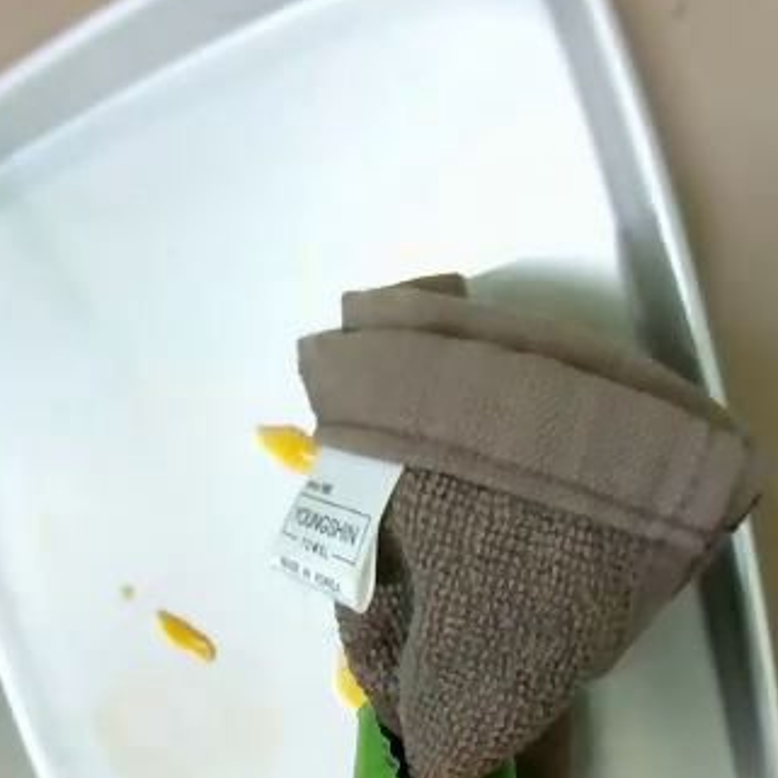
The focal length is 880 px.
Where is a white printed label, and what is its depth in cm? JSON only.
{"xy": [316, 531], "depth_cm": 12.7}
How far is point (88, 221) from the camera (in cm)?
26.8
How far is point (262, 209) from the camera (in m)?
0.245
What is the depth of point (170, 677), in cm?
29.5
